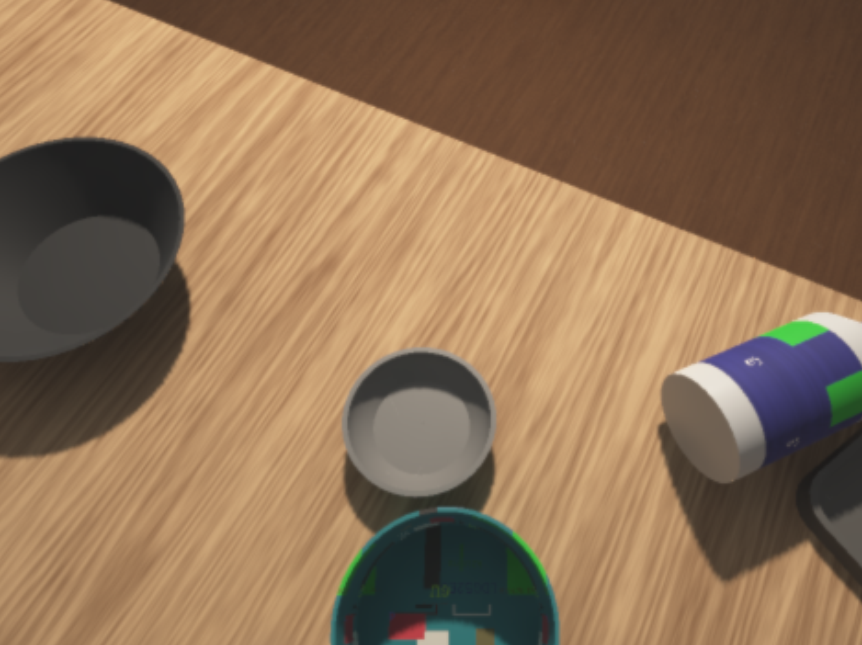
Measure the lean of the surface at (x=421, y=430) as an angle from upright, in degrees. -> 90 deg.
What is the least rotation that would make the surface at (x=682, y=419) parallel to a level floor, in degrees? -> 90 deg.
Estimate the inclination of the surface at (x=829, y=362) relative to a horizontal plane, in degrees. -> 1 deg.
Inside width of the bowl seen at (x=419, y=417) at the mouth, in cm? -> 8 cm.
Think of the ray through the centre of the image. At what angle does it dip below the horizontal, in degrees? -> 64 deg.
